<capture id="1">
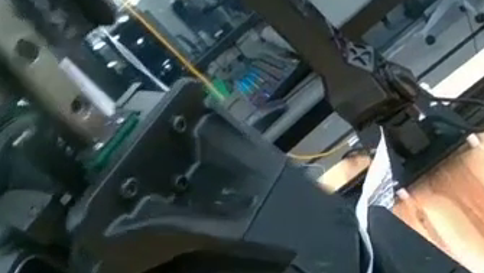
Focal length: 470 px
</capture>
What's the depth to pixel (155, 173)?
The camera is 14.4 cm from pixel (155, 173).
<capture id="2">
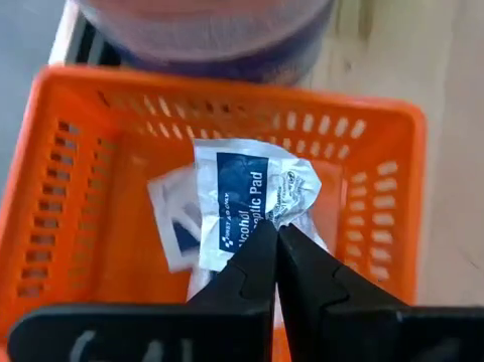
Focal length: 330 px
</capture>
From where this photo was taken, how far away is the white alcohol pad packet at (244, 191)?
I'd estimate 10.6 cm.
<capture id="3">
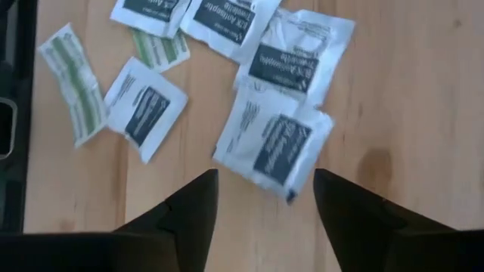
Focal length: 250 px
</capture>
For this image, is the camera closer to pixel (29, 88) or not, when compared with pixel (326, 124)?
nope
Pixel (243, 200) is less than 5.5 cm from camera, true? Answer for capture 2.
nope
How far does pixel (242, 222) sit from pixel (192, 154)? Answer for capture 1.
Approximately 3.0 cm.
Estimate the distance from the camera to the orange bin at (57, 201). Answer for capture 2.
Maybe 14.0 cm.
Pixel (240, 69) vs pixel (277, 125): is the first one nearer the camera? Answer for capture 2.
yep
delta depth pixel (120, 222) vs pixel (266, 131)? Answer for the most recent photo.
Pixel (120, 222) is farther by 2.6 cm.
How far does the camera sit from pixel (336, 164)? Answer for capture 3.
The camera is 13.2 cm from pixel (336, 164).
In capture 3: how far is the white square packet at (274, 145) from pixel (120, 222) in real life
Approximately 11.8 cm.
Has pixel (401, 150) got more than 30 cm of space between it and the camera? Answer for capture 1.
yep
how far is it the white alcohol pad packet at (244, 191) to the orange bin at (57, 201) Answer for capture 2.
Best guess: 8.6 cm.
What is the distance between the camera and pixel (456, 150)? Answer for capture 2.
That's 16.8 cm.
